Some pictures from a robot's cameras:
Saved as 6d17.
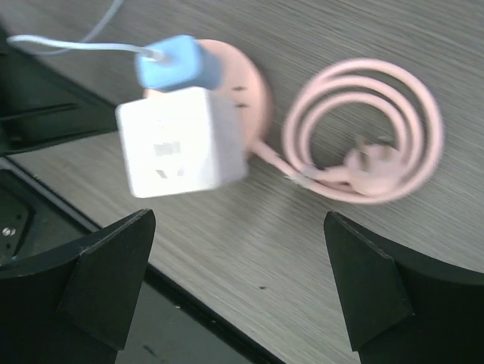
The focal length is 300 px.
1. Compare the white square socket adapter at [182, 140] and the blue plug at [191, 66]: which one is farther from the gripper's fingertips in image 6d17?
the blue plug
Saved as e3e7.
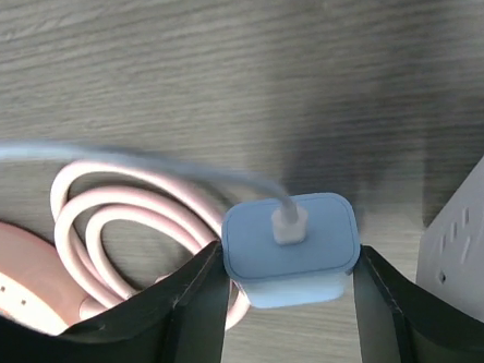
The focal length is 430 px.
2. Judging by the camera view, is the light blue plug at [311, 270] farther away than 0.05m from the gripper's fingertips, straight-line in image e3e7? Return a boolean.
false
